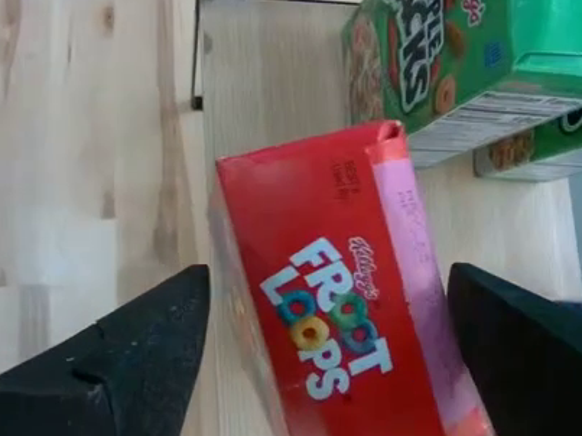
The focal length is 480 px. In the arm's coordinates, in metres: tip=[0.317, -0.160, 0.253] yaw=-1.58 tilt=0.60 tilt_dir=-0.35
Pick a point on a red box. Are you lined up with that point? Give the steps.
Red box: at (341, 312)
Spot straight below the gripper: (342, 291)
Error right in the image ≈ -0.006 m
Error up in the image ≈ -0.005 m
Image right, in the arm's axes = (cos(yaw), sin(yaw)) = (cos(-1.58), sin(-1.58)) = (-0.009, -1.000)
Image up, in the arm's axes = (-sin(yaw), cos(yaw)) = (1.000, -0.009)
Move = error right × image right + error up × image up = -0.006 × (-0.009, -1.000) + (-0.005) × (1.000, -0.009) = (-0.005, 0.006) m
Goal = tip + move = (0.317, -0.160) + (-0.005, 0.006) = (0.312, -0.154) m
Length of the move = √((-0.005)² + 0.006²) = 0.008 m
Lined up (within 0.02 m)? 0.008 < 0.02, so yes
